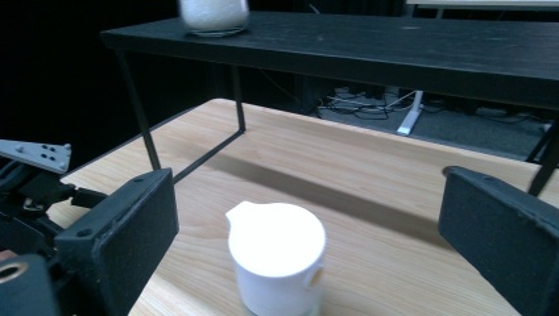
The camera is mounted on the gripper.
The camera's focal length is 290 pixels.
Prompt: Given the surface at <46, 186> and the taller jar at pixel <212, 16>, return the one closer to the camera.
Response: taller jar at pixel <212, 16>

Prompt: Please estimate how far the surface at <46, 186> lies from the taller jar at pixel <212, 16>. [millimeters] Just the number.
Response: 257

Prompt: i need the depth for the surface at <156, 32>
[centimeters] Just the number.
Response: 30.8

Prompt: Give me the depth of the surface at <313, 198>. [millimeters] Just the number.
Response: 390

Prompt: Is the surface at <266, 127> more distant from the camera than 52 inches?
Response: Nope.

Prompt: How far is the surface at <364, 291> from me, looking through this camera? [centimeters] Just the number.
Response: 27.1

